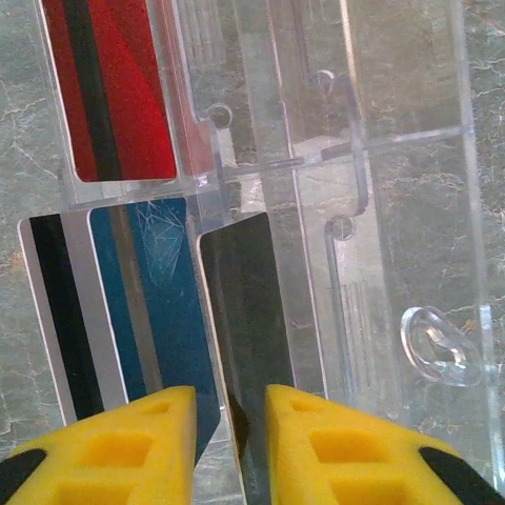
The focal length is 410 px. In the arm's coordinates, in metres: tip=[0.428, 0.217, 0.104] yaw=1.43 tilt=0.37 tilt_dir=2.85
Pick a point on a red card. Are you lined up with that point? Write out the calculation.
Red card: at (109, 84)
Spot straight below the gripper: (230, 403)
Error right in the picture: about -0.030 m
Error up in the picture: about 0.077 m
Picture right, in the arm's axes = (cos(yaw), sin(yaw)) = (cos(1.43), sin(1.43)) = (0.140, 0.990)
Picture up, in the arm's axes = (-sin(yaw), cos(yaw)) = (-0.990, 0.140)
Move = error right * picture right + error up * picture up = -0.030 * (0.140, 0.990) + 0.077 * (-0.990, 0.140) = (-0.080, -0.019) m
Target = tip + move = (0.428, 0.217) + (-0.080, -0.019) = (0.348, 0.198) m
Distance to move = sqrt((-0.080)^2 + (-0.019)^2) = 0.082 m
Lined up (within 0.02 m)? 0.082 >= 0.02, so no
